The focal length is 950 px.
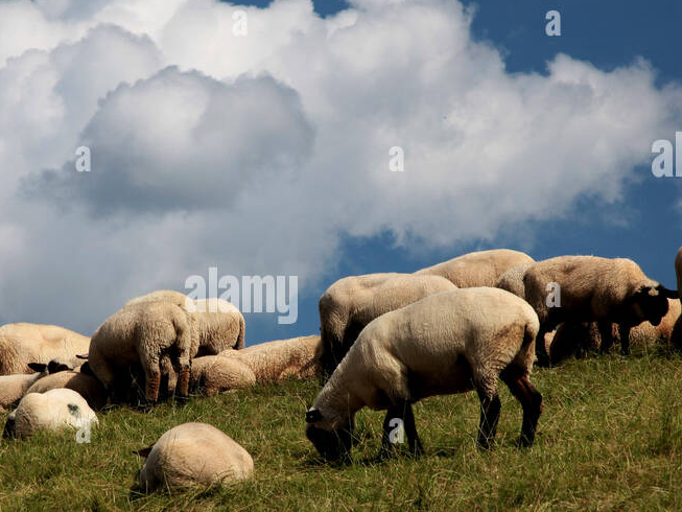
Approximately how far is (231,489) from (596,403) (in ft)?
16.5

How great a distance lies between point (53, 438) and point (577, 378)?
7482 mm

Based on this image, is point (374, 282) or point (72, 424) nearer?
point (72, 424)

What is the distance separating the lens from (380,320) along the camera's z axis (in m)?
10.9

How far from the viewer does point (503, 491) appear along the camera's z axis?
8.18 meters

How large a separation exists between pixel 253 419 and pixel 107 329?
4.47 metres

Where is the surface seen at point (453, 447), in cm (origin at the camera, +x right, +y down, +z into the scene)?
(121, 208, 1034)

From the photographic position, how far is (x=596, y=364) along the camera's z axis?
15417 millimetres

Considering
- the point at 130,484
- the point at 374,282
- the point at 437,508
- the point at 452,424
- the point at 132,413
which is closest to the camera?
the point at 437,508

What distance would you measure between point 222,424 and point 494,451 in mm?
4929

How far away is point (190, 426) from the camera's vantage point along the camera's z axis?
9.85 metres

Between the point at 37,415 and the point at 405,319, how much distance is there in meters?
5.92

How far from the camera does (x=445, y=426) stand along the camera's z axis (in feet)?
38.1

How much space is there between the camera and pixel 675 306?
18.8 m

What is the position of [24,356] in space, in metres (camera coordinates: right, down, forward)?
(-7.26, 2.29, 21.21)

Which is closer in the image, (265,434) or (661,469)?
(661,469)

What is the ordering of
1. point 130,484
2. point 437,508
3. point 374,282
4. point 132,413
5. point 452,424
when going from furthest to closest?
point 374,282, point 132,413, point 452,424, point 130,484, point 437,508

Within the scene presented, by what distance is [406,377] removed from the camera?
10.4 meters

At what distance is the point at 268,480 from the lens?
9280 millimetres

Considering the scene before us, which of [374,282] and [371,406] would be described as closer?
[371,406]

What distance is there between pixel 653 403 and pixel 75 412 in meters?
7.90

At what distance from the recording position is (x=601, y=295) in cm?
1683

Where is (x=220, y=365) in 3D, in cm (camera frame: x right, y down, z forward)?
(-231, 210, 1813)
